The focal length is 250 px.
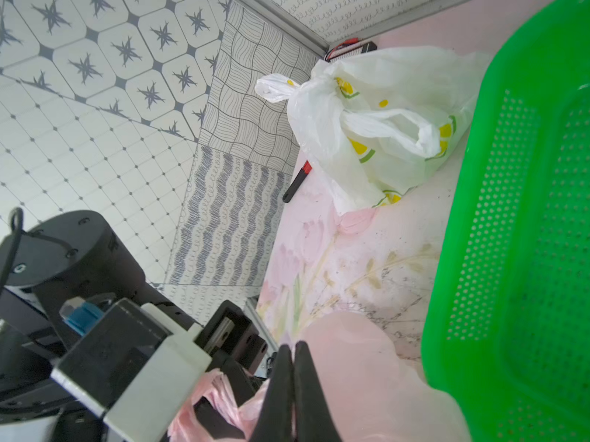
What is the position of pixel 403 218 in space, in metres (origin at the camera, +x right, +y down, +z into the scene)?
(0.175, -0.004, 0.407)

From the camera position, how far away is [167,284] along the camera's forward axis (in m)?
0.648

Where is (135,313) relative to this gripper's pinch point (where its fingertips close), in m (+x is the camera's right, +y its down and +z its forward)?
(-0.061, -0.015, 0.000)

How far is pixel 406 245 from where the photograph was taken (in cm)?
39.6

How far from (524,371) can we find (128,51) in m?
0.769

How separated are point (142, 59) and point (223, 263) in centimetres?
49.1

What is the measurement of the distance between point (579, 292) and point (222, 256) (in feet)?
2.193

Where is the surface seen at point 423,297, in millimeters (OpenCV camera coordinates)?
(185, 103, 367)

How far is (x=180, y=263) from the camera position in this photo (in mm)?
650

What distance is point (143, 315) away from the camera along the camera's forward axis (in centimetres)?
9.7

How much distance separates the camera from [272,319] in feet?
2.201

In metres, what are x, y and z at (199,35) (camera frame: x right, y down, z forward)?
(-0.213, -0.383, 0.536)

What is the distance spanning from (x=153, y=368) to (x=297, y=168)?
619mm

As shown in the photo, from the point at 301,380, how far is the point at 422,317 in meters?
0.351

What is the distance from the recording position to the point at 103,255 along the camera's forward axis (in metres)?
0.155

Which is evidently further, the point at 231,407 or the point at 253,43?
the point at 253,43

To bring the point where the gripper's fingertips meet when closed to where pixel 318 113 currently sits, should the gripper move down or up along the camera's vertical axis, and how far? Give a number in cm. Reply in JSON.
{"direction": "up", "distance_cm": 17.7}

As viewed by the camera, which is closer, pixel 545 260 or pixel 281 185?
pixel 545 260

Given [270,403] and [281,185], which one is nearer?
[270,403]

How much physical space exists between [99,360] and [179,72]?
600mm

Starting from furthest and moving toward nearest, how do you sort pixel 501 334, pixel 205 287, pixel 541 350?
pixel 205 287 > pixel 501 334 > pixel 541 350

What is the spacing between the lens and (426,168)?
33.8 centimetres

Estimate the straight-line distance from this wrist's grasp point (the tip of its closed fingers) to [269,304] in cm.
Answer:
62.2

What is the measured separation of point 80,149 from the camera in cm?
48.1

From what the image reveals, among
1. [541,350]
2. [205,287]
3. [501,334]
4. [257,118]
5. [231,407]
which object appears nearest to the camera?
[231,407]

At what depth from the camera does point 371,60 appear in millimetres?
313

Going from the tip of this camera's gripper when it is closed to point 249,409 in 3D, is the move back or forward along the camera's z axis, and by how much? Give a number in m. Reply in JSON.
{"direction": "forward", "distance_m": 0.051}
